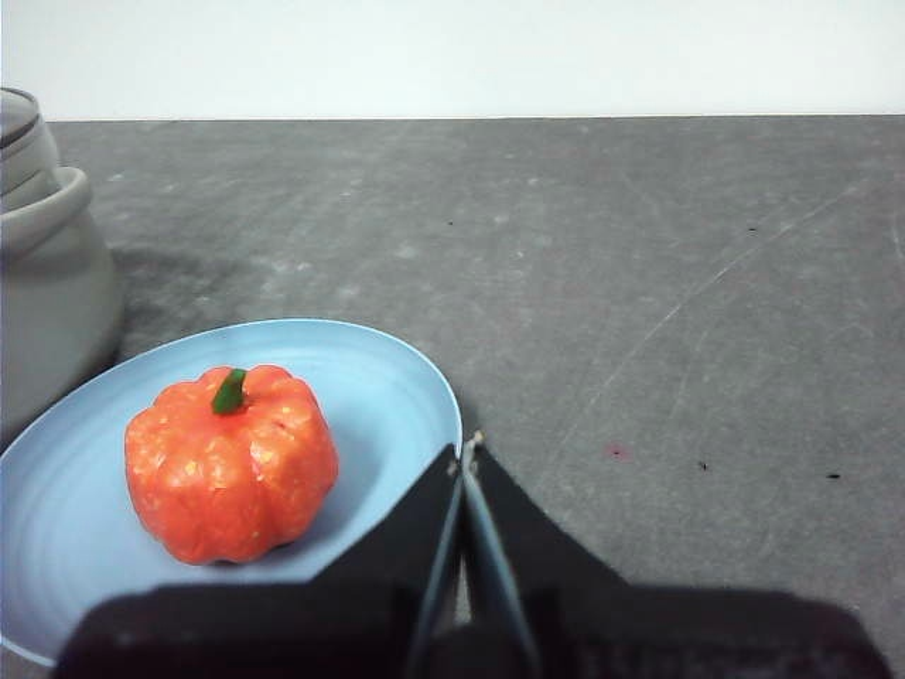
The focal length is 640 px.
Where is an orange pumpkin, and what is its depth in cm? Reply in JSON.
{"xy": [231, 456], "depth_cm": 22.9}
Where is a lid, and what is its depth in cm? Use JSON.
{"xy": [20, 113], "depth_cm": 31.1}
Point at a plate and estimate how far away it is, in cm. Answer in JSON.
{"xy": [79, 550], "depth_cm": 26.6}
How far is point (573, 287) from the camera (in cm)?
41.8
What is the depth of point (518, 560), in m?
0.084
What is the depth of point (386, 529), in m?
0.091
